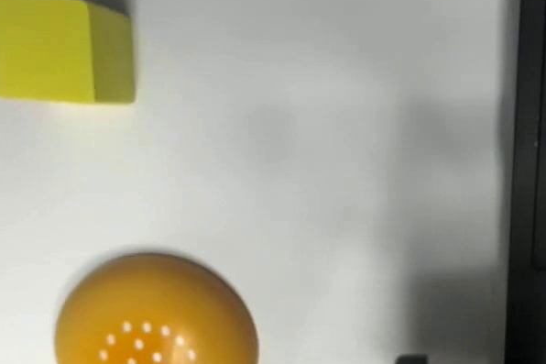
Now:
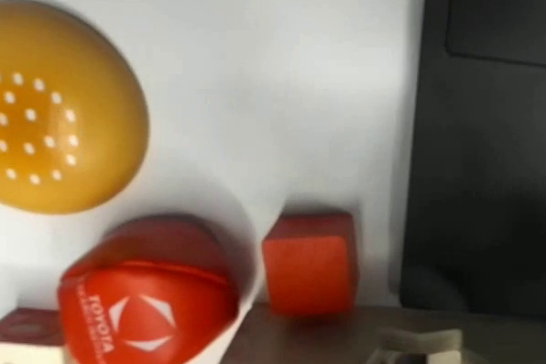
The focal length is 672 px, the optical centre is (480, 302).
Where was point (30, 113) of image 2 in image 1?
[156, 356]
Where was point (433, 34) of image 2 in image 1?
[520, 252]
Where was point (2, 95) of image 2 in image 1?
[132, 343]
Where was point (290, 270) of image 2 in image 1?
out of view
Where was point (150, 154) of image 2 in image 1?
out of view
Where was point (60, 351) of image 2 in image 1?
out of view
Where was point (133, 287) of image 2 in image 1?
out of view
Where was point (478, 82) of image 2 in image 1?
out of view
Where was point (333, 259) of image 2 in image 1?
out of view
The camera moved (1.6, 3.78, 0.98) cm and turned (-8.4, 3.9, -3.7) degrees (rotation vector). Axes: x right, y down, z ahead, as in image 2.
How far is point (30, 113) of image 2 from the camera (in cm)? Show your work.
Match in image 1: (156, 356)
Lens distortion: small
Corrected for the turn = (156, 356) rotated by (8.4, -3.9, 3.7) degrees = (97, 234)
Parallax in y = 234 - 113 = 121 px
Pixels from centre = 234 - 302 = -68 px
Depth = (focal length * move down - pixels from centre * move ahead) / parallax = (672 * 3.78 - (-68) * 0.98) / 121 = (2540.16 - (-66.64)) / 121 = 2606.8 / 121 = 21.5 cm
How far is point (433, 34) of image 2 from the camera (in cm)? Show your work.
Match in image 1: (520, 252)
Lens distortion: small
Corrected for the turn = (520, 252) rotated by (8.4, -3.9, 3.7) degrees = (481, 153)
Parallax in y = 153 - 34 = 119 px
Pixels from centre = 153 - 302 = -149 px
Depth = (focal length * move down - pixels from centre * move ahead) / parallax = (672 * 3.78 - (-149) * 0.98) / 119 = (2540.16 - (-146.02)) / 119 = 2686.18 / 119 = 22.6 cm
